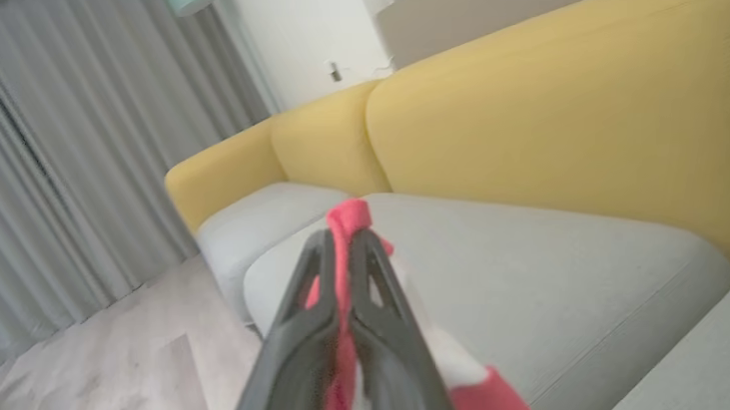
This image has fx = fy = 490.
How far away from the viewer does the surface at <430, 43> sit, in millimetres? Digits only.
1631
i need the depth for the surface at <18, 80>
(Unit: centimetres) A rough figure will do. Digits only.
294
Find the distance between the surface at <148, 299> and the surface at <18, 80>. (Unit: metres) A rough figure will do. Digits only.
1.63
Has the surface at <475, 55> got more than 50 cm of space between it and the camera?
Yes
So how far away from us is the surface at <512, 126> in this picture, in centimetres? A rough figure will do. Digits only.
103
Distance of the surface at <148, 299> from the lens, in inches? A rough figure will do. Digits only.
115
